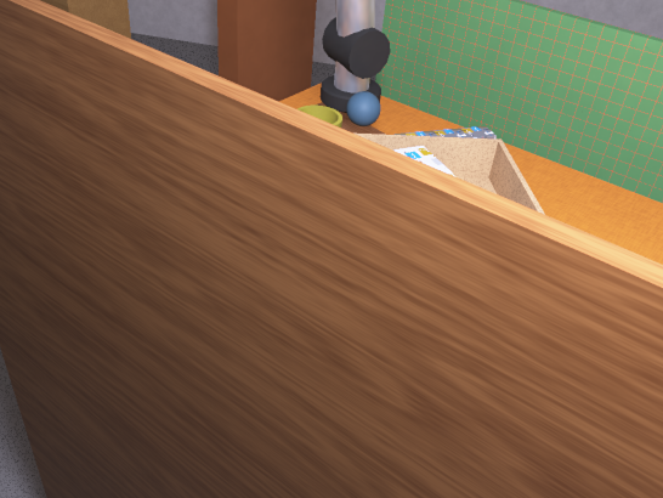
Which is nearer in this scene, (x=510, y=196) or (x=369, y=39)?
(x=510, y=196)

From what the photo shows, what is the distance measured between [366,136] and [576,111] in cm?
54.0

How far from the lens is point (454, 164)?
3.749 feet

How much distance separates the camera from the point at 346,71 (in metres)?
1.303

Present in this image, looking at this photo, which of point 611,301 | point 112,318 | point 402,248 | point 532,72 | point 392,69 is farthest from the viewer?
point 392,69

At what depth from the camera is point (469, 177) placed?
1158 mm

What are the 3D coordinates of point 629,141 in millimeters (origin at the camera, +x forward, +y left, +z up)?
(1334, -604, 218)

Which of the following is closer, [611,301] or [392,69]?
[611,301]

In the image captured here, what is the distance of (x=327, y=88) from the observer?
1335mm

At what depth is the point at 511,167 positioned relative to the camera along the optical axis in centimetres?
105.7

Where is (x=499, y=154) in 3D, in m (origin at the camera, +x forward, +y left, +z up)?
(1.113, -0.285, 0.159)

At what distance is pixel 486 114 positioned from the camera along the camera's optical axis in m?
1.504

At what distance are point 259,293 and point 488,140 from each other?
0.703 meters

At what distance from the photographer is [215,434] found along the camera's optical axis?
70.9 centimetres

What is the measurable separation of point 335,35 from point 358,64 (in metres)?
0.075

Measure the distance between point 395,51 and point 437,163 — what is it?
0.627 m

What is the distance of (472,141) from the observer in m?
1.117
